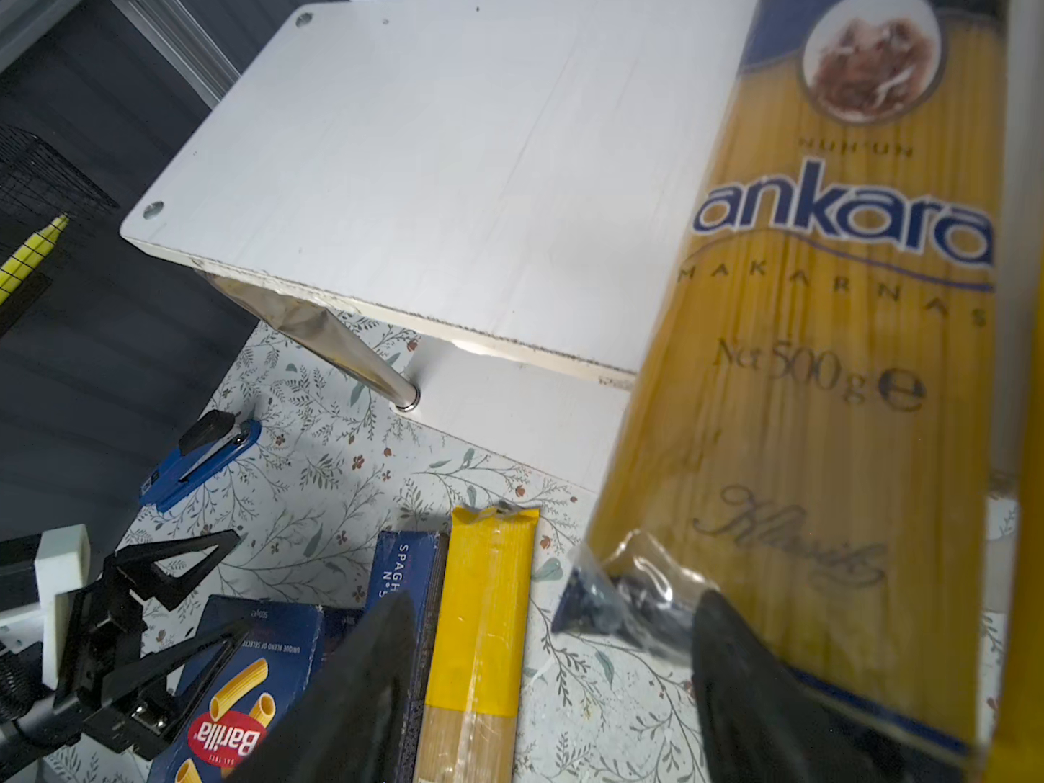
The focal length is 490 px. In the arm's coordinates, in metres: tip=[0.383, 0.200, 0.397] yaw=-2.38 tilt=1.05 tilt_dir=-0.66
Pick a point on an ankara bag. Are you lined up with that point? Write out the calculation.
Ankara bag: at (837, 294)
Spot straight below the gripper: (574, 626)
Gap right in the picture ≈ 0.073 m
Gap up in the picture ≈ 0.064 m
Picture right, in the arm's axes = (cos(yaw), sin(yaw)) = (cos(-2.38), sin(-2.38)) = (-0.724, -0.690)
Picture up, in the arm's axes = (-sin(yaw), cos(yaw)) = (0.690, -0.724)
Move = gap right · picture right + gap up · picture up = 0.073 · (-0.724, -0.690) + 0.064 · (0.690, -0.724) = (-0.009, -0.097) m
New position = tip + move = (0.383, 0.200) + (-0.009, -0.097) = (0.374, 0.103) m
Length of the move = √((-0.009)² + (-0.097)²) = 0.097 m
Lined up (within 0.02 m)? 0.097 ≥ 0.02, so no
